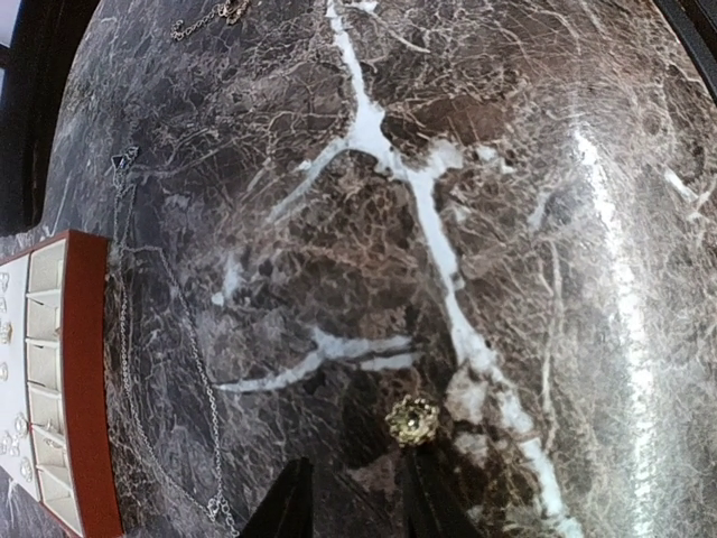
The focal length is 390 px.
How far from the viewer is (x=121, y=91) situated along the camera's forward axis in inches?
7.39

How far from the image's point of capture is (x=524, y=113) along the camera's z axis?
96mm

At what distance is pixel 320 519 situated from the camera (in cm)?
10.4

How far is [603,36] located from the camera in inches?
3.41

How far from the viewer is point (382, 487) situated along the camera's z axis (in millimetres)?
98

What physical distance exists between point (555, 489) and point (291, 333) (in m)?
0.089

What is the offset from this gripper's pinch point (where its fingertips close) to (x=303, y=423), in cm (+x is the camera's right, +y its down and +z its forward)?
(-1.7, -0.8, 1.8)

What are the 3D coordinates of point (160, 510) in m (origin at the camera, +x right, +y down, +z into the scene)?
(-0.083, 0.105, 0.132)

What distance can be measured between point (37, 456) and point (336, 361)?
19.3 centimetres

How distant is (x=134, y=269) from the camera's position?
0.153m

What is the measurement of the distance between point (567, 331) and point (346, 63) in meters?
0.110

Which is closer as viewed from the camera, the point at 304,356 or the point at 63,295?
the point at 304,356

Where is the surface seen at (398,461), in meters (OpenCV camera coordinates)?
(0.014, 0.053, 0.097)

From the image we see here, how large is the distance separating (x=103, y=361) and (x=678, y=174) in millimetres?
234

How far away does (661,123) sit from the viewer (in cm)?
7.8

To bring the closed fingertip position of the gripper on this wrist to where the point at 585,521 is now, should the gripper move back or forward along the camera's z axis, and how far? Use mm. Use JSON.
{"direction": "back", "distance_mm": 19}

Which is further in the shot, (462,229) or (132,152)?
(132,152)

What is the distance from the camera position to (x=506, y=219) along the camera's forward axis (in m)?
0.095

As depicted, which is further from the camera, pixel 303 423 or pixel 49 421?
pixel 49 421

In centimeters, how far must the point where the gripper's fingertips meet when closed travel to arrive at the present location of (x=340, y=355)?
3.4

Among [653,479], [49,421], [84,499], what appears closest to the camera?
[653,479]

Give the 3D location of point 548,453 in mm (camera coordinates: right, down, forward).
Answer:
(51, 47, 82)

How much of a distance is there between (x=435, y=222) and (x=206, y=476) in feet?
0.394

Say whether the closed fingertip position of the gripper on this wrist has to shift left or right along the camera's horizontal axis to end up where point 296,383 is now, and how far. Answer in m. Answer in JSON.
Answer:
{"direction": "left", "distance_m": 0.019}

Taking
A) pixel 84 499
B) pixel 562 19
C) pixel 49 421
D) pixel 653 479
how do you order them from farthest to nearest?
1. pixel 49 421
2. pixel 84 499
3. pixel 562 19
4. pixel 653 479

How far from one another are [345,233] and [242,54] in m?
0.100

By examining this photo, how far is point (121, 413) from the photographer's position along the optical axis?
0.483ft
